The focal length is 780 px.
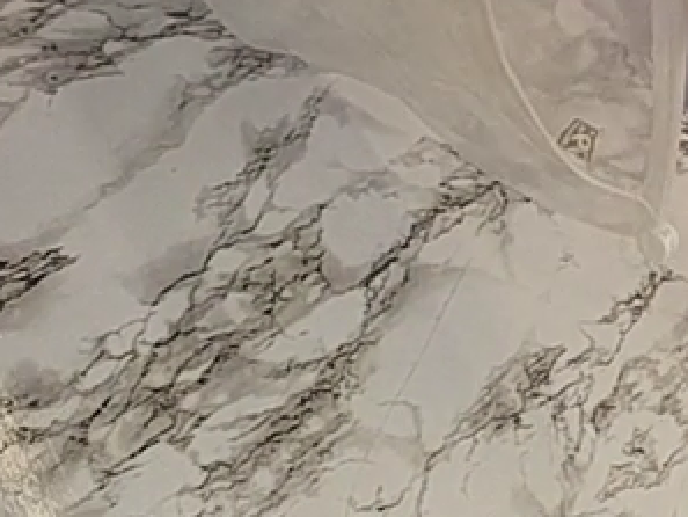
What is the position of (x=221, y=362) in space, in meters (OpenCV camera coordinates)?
(-0.063, 0.053, 0.395)

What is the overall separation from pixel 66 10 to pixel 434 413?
32.2cm

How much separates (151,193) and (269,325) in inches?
3.77

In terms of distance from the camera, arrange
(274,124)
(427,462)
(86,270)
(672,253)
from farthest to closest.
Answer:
(672,253) > (274,124) > (427,462) > (86,270)

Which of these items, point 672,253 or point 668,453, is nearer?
point 668,453

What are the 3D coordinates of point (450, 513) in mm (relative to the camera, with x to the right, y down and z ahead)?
(58, 141, 414)

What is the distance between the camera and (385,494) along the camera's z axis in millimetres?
404

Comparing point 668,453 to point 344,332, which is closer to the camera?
point 344,332

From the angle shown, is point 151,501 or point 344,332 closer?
point 151,501

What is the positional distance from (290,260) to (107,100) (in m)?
0.139

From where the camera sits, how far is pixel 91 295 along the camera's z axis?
1.245ft

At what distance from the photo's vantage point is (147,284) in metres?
0.394

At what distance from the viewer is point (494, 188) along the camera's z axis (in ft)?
1.716

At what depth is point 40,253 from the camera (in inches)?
14.79

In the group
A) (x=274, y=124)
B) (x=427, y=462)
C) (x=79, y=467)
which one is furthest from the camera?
(x=274, y=124)

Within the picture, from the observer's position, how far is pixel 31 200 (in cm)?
38.4

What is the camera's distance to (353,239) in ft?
1.505

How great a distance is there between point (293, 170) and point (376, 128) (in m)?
0.072

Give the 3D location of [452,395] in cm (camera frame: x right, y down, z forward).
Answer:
(6.3, 7.9, 44.5)

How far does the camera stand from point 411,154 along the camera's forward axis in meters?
0.503

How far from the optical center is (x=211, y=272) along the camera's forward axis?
413mm

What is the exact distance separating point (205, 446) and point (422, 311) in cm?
15.5

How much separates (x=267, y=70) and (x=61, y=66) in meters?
0.130
